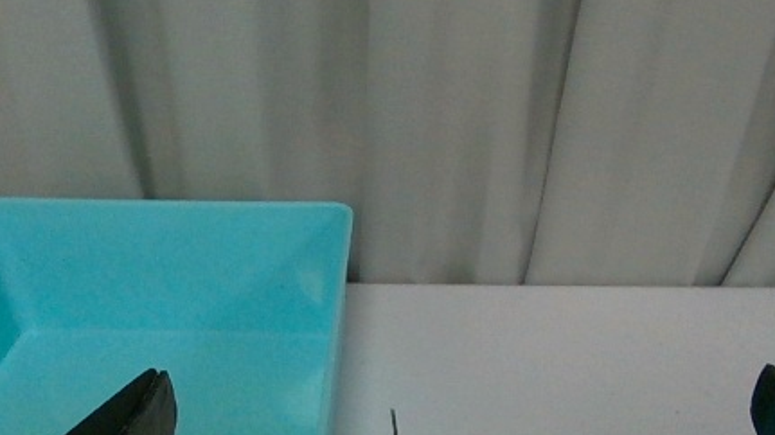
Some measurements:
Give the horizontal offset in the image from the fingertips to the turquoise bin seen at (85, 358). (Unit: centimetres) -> left: 20.8cm
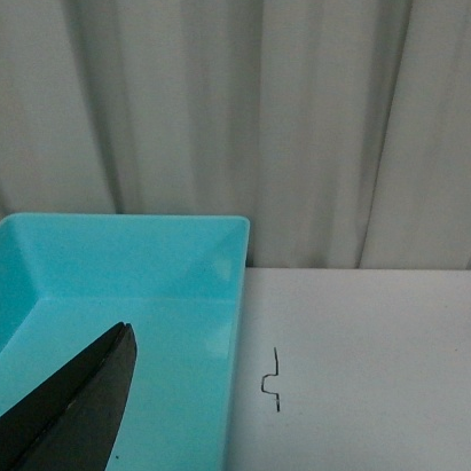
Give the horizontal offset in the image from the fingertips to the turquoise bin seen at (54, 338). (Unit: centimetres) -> left: 22.0cm
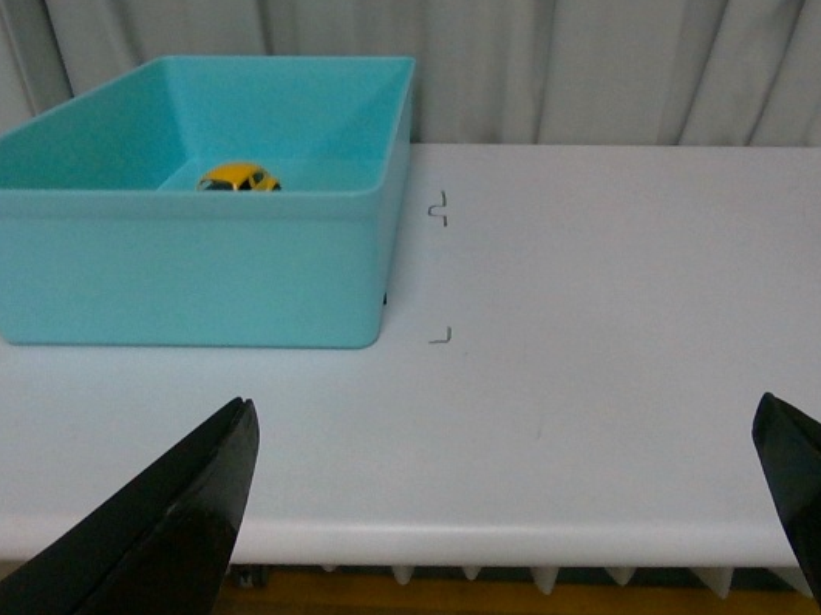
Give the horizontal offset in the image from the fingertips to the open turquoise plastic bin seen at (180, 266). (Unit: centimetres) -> left: 15.0cm
